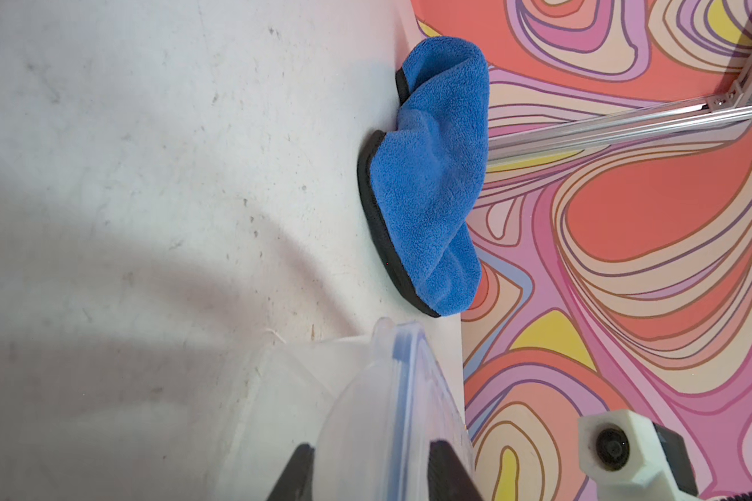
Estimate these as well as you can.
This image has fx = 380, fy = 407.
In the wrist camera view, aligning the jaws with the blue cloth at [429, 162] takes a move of 4.6 centimeters right and 0.7 centimeters up.
